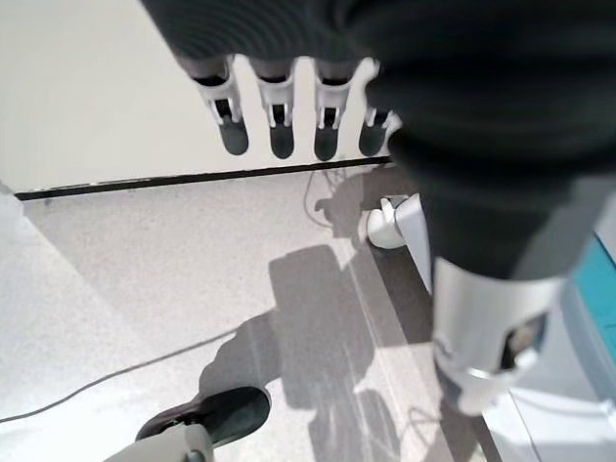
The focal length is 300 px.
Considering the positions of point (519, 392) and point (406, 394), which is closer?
point (519, 392)

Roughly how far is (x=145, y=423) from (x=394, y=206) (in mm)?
572

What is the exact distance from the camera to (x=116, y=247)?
55.0 cm

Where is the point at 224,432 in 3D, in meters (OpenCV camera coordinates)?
(-0.121, 0.292, 0.416)

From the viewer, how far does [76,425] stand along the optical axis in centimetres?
42.4

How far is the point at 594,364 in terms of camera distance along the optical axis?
0.307 meters

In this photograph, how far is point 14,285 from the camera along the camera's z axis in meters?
0.486

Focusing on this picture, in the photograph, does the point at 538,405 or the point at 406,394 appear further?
the point at 406,394

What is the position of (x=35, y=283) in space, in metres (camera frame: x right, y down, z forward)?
(-0.453, 0.089, 0.494)

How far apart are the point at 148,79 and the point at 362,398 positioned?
0.604m

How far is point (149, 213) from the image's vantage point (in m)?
0.593

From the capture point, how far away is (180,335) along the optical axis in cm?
50.9

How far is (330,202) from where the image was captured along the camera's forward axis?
2.220ft

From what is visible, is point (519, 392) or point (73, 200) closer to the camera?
point (519, 392)

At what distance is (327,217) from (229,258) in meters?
0.227

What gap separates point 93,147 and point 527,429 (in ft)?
2.487

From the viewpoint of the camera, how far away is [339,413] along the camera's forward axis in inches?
19.87

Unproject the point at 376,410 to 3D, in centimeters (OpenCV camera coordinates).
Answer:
(12.3, 32.2, 52.0)

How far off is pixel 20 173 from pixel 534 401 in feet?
2.743

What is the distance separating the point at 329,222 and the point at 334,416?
1.233 ft

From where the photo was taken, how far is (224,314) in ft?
1.764
